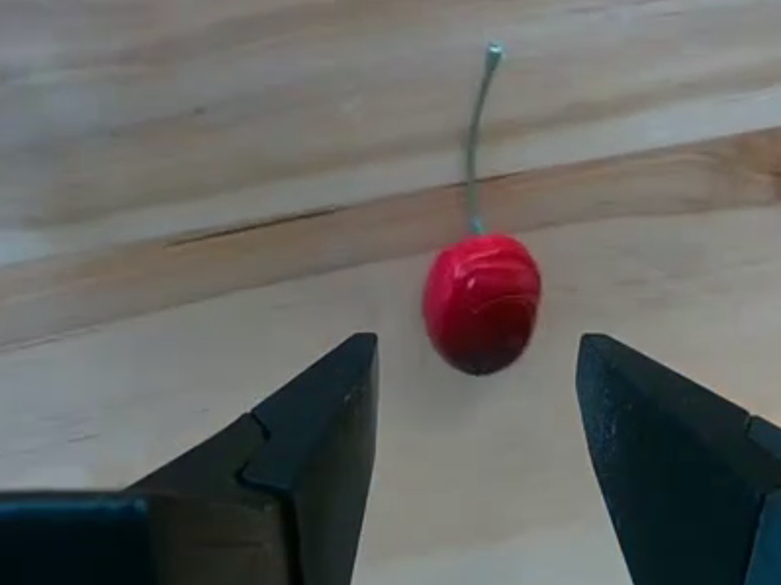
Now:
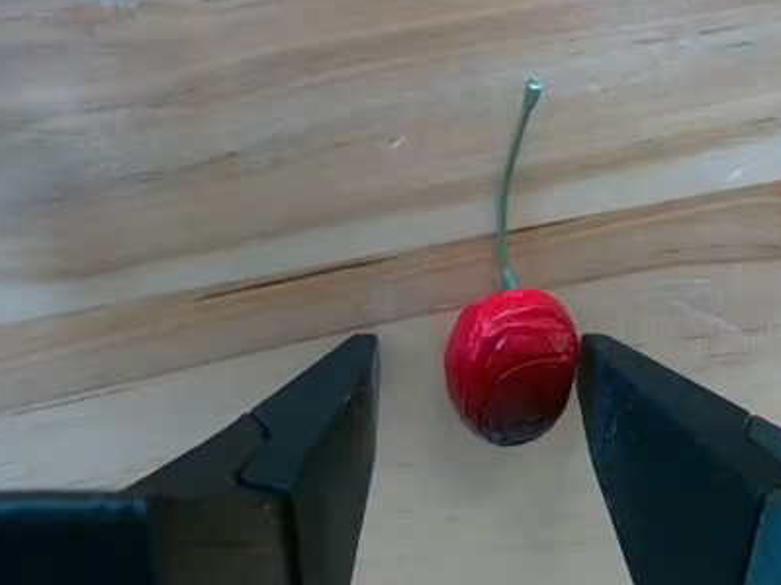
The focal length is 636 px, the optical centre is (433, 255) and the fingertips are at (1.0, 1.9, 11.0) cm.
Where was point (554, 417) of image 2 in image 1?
[522, 348]
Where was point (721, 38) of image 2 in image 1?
[652, 8]
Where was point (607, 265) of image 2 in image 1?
[553, 215]
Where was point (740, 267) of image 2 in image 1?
[669, 218]
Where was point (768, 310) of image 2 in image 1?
[693, 258]
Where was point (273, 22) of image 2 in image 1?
out of view
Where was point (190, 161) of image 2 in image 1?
[163, 116]
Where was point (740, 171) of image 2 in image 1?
[668, 131]
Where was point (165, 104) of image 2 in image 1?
[138, 62]
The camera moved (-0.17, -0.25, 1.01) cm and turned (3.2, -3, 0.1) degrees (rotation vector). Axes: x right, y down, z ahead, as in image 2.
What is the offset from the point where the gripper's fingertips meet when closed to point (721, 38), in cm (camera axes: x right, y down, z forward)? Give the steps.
Match in image 1: (652, 8)
Lens distortion: small
Without the rotation = (652, 8) rotated by (-3.2, 3, -0.1) degrees = (685, 43)
Disparity in x = 685 − 721 = -36 px
Pixels from centre = 685 − 433 = 252 px
Depth = (focal length × move right − pixels from centre × move ahead) / disparity = (636 × (-0.17) − 252 × 1.01) / (-36) = (-108.12 − 254.52) / (-36) = -362.64 / (-36) = 10.1 cm
Right of the camera = (x − centre x) × depth / focal length = (721 − 433) × 10.1 / 636 = 4.6 cm
Down from the camera = (y − centre y) × depth / focal length = (38 − 255) × 10.1 / 636 = -3.4 cm
From the fingertips = (right, down, depth) − fingertips = (4.6, -3.4, 10.1) − (1.0, 1.9, 11.0) = (3.6, -5.3, -0.9) cm
Between the fingers? no
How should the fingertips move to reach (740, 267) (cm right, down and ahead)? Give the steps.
Match in image 1: (669, 218)
Lens distortion: small
Without the rotation = (669, 218) rotated by (-3.2, 3, -0.1) degrees = (707, 253)
Disparity in x = 707 − 740 = -33 px
Pixels from centre = 707 − 433 = 274 px
Depth = (focal length × move right − pixels from centre × move ahead) / disparity = (636 × (-0.17) − 274 × 1.01) / (-33) = (-108.12 − 276.74) / (-33) = -384.86 / (-33) = 11.7 cm
Right of the camera = (x − centre x) × depth / focal length = (740 − 433) × 11.7 / 636 = 5.6 cm
Down from the camera = (y − centre y) × depth / focal length = (267 − 255) × 11.7 / 636 = 0.2 cm
From the fingertips = (right, down, depth) − fingertips = (5.6, 0.2, 11.7) − (1.0, 1.9, 11.0) = (4.6, -1.7, 0.7) cm
Between the fingers? maybe
